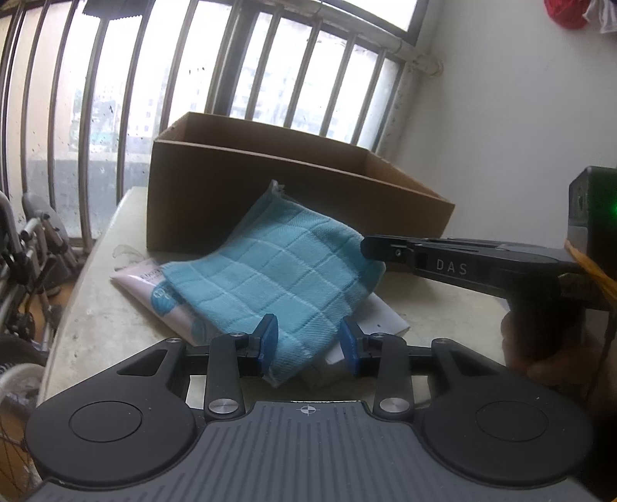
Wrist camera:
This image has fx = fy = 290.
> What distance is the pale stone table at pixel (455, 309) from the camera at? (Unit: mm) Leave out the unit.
384
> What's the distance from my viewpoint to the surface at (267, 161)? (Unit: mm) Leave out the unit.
262
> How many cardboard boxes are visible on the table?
There is one cardboard box on the table.
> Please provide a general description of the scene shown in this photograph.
A light blue cloth lies over a pink and white packaged item on a pale table, in front of an open brown cardboard box. A black two-fingered gripper occupies the foreground, and a second black device marked "DAS" reaches in from the right. Behind the table are a window with metal bars and a plain light wall.
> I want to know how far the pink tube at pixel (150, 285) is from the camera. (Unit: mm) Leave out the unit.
207
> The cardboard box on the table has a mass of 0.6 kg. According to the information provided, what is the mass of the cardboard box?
0.6 kg
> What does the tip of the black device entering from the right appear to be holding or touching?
It appears to be touching a corner of the light blue cloth.
